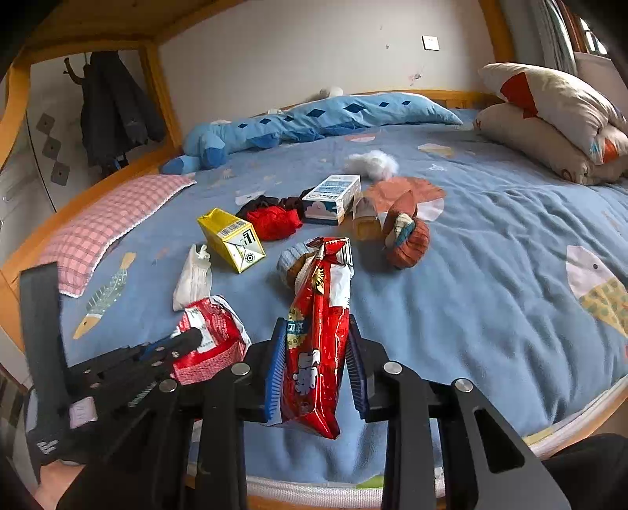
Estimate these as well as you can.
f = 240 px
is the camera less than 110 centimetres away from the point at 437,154 Yep
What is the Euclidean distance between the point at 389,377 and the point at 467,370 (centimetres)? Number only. 12
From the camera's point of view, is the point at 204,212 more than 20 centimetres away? Yep
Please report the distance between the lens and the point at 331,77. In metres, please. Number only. 0.98
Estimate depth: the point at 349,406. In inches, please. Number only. 6
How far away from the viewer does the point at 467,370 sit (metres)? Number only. 0.14
